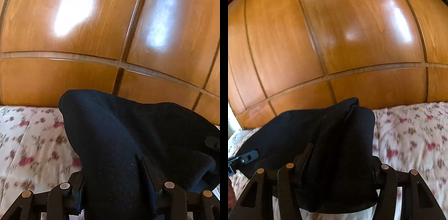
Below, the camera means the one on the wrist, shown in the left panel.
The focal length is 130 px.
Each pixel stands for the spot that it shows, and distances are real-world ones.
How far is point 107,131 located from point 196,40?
1.585ft

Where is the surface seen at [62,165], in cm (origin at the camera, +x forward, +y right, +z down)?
(21.0, -8.5, 9.5)

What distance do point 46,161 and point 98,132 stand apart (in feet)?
0.47

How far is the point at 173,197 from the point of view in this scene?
0.06 meters

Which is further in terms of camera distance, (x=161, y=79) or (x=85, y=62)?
(x=161, y=79)

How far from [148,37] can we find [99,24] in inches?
5.81

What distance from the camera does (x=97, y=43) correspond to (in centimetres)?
33.5

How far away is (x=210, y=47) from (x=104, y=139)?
0.57 meters

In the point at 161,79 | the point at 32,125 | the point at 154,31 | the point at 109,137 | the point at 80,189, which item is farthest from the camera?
the point at 161,79

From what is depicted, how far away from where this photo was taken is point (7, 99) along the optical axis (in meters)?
0.34

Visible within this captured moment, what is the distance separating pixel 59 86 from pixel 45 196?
1.145 feet

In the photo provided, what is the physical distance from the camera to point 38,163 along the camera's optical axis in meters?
0.20

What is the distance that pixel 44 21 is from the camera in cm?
26.8

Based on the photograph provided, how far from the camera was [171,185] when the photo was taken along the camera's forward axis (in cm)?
6.6

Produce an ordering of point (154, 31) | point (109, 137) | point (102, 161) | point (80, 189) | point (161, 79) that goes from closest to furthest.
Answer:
point (80, 189) < point (102, 161) < point (109, 137) < point (154, 31) < point (161, 79)

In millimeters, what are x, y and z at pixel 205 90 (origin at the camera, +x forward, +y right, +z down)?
(490, 433, -104)

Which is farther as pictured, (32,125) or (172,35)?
(172,35)

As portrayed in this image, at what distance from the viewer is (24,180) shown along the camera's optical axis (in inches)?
6.30

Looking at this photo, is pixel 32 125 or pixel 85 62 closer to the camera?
pixel 32 125

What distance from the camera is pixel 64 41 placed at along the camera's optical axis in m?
0.31

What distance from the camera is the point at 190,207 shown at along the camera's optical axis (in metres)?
0.05

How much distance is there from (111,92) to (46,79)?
0.20m

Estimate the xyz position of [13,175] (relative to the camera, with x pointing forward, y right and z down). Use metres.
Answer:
(0.160, -0.165, 0.103)
